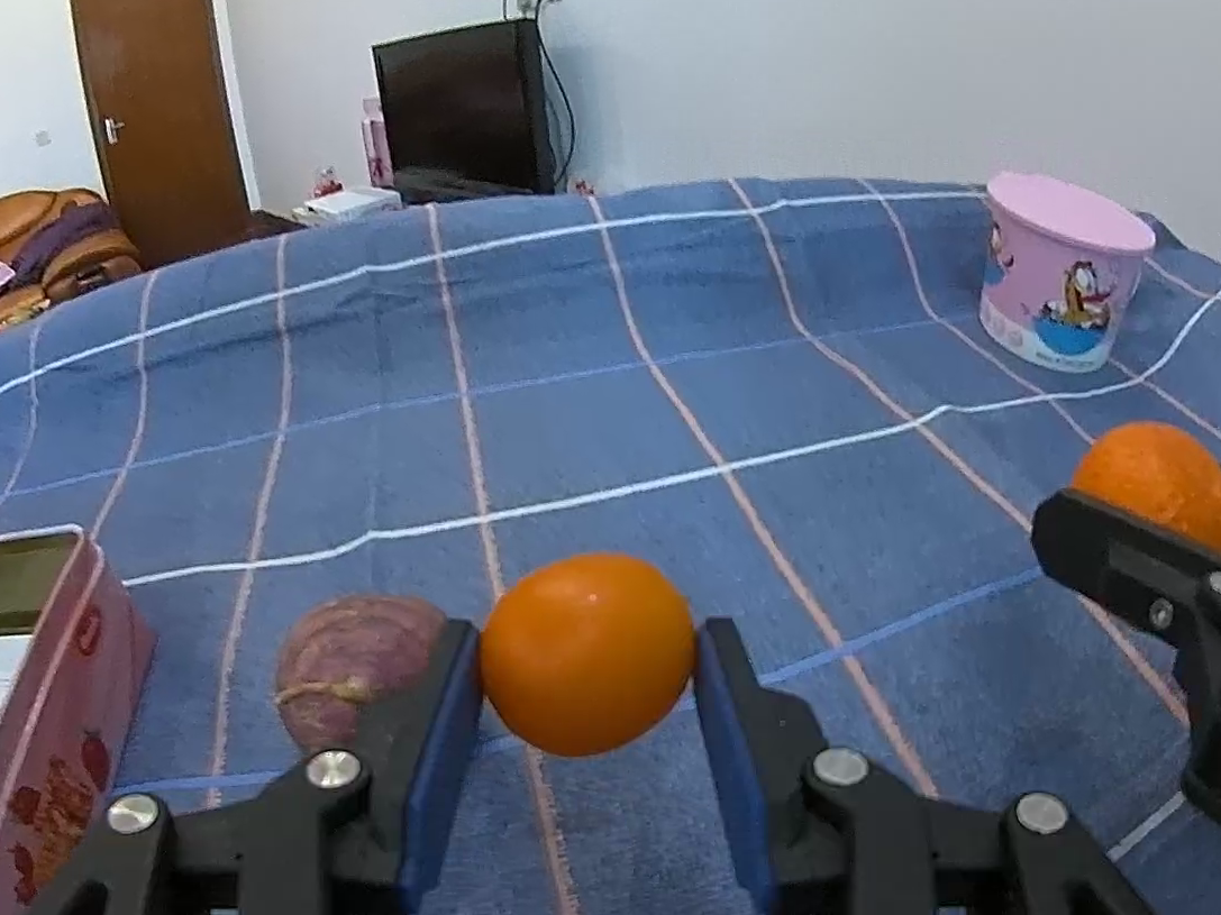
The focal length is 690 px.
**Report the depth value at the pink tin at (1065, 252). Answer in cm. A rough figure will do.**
26

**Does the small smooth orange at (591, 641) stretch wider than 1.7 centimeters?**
yes

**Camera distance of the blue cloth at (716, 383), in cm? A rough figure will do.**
30

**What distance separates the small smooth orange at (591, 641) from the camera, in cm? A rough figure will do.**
11

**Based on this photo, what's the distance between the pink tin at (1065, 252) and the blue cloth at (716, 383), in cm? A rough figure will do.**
19

